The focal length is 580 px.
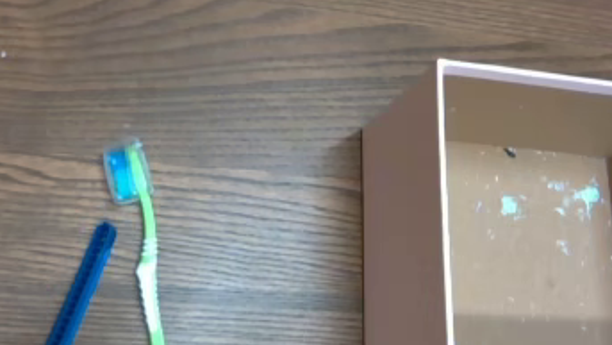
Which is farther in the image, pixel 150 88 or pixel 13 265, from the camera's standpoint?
pixel 150 88

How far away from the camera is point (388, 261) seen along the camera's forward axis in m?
0.323

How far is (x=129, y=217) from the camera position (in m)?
0.328

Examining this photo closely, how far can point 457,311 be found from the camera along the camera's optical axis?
1.203ft

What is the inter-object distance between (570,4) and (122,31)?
336 millimetres

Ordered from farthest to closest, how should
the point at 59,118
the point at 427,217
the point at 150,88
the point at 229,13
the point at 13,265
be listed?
the point at 229,13 → the point at 150,88 → the point at 59,118 → the point at 13,265 → the point at 427,217

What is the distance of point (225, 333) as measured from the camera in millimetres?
326

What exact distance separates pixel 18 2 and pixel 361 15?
0.741 feet

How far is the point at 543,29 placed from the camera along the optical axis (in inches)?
17.73

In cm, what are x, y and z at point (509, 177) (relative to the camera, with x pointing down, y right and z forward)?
(0.4, 13.5, 40.4)

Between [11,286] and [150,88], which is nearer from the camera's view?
[11,286]

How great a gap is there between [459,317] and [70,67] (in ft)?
0.931

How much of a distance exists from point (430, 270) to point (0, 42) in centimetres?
27.9

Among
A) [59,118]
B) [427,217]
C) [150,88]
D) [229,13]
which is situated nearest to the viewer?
[427,217]

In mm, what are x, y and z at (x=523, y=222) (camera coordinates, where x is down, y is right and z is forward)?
(33, 142, 397)

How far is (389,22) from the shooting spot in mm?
415

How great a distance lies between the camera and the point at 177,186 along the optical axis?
1.118ft

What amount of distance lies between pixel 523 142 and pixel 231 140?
0.194m

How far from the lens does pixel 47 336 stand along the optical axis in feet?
0.979

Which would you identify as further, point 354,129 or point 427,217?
point 354,129

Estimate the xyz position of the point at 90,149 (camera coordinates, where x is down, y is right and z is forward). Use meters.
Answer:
(-0.014, -0.128, 0.332)

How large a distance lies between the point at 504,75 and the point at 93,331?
0.254 metres

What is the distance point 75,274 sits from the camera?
31.1 centimetres
